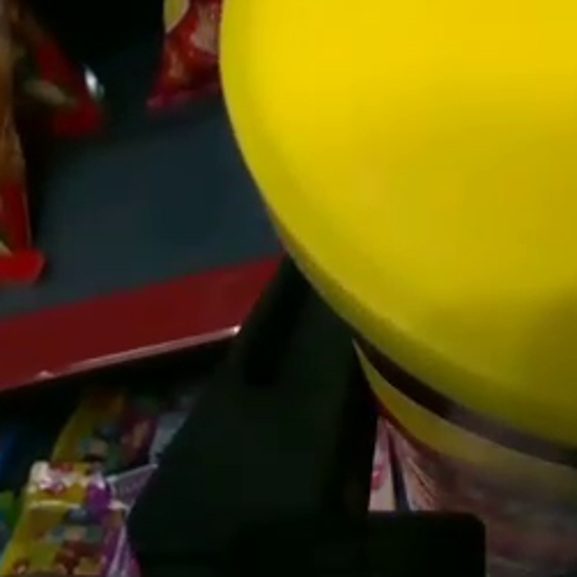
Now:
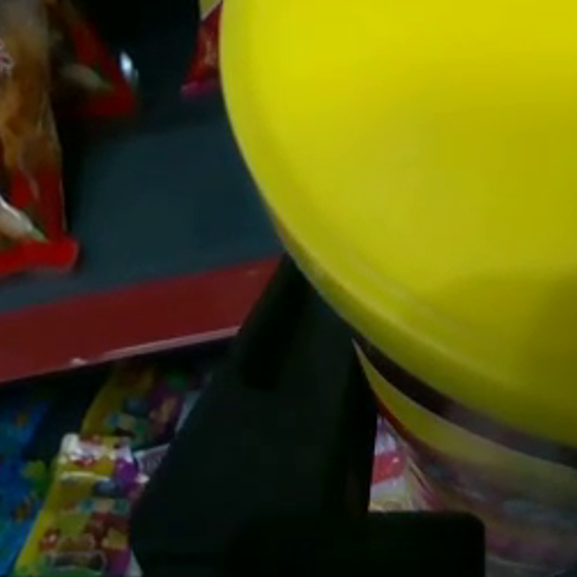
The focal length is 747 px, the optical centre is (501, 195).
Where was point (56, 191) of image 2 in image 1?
[20, 205]
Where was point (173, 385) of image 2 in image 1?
[145, 407]
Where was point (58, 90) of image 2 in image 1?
[21, 105]
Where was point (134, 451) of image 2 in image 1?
[106, 476]
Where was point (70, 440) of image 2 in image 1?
[39, 468]
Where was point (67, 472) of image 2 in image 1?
[37, 501]
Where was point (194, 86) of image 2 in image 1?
[160, 100]
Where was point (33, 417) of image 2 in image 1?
[1, 446]
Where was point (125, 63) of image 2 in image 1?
[89, 78]
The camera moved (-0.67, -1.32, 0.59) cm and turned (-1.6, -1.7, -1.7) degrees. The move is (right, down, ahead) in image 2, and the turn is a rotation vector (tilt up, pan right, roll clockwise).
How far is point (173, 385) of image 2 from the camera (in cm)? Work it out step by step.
Match in image 1: (145, 407)
Lens distortion: small
Corrected for the turn = (145, 407) rotated by (1.6, 1.7, 1.7) degrees = (169, 372)
Shift in y = 372 − 385 = -13 px
Pixels from centre = 372 − 195 = 177 px
Depth = (focal length × move down − pixels from centre × move ahead) / shift = (747 × (-1.32) − 177 × 0.59) / (-13) = (-986.04 − 104.43) / (-13) = -1090.47 / (-13) = 83.9 cm
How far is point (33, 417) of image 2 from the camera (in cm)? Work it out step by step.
Match in image 1: (1, 446)
Lens distortion: small
Corrected for the turn = (1, 446) rotated by (1.6, 1.7, 1.7) degrees = (30, 404)
Shift in y = 404 − 417 = -13 px
Pixels from centre = 404 − 195 = 209 px
Depth = (focal length × move down − pixels from centre × move ahead) / shift = (747 × (-1.32) − 209 × 0.59) / (-13) = (-986.04 − 123.31) / (-13) = -1109.35 / (-13) = 85.3 cm
